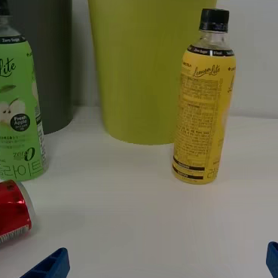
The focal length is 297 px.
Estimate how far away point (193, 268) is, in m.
0.270
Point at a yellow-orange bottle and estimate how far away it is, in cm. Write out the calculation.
Position in the image: (202, 99)
Opposite edges: (197, 183), (214, 9)
Span in the image = √((214 − 197)² + (183 − 9)²) = 175 px
Physical span ≈ 20.3 cm
Depth = focal length × physical span / span in the image = 297 × 20.3 / 175 = 34.5 cm
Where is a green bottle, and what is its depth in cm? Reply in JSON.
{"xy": [12, 114], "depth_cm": 32.5}
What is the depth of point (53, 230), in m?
0.298
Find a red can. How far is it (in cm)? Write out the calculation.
Position in the image: (6, 213)
Opposite edges: (11, 180), (11, 237)
Span in the image = 237 − 180 = 57 px
Physical span ≈ 5.2 cm
Depth = focal length × physical span / span in the image = 297 × 5.2 / 57 = 27.1 cm
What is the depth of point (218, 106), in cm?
33.7
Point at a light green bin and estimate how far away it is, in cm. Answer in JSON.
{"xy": [143, 57], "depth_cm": 40.9}
